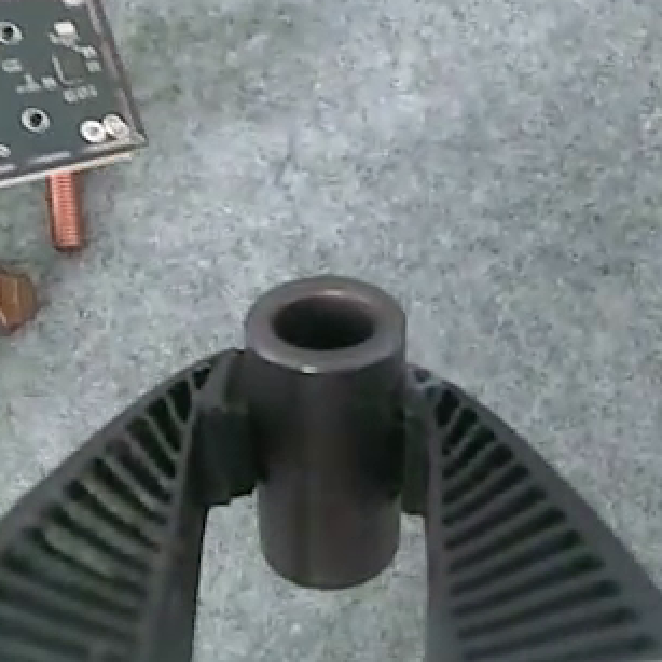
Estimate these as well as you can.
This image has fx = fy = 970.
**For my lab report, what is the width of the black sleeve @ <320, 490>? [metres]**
about 0.019 metres

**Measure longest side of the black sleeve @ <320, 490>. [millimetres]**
about 43 millimetres

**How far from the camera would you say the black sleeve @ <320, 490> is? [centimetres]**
about 12.4 centimetres

